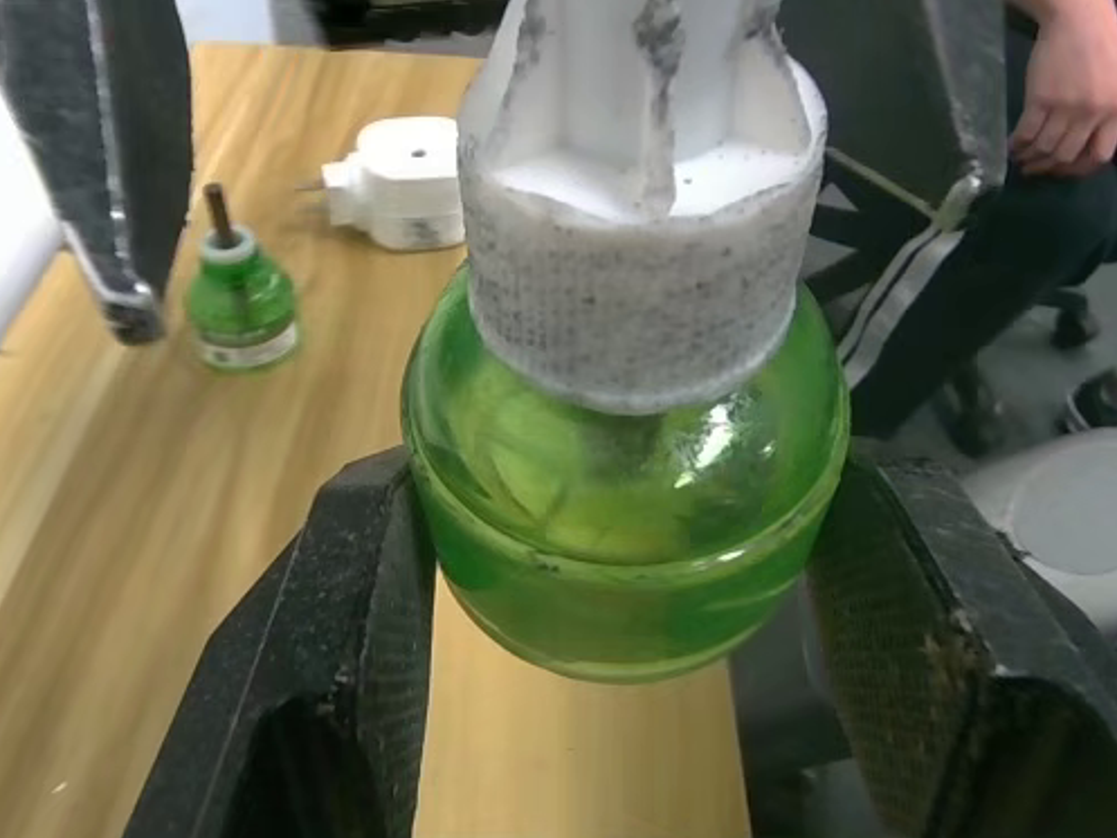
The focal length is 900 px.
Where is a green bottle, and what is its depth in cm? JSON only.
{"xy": [619, 547], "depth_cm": 7.3}
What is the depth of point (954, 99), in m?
0.068
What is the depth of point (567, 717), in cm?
25.1
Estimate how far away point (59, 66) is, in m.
0.070
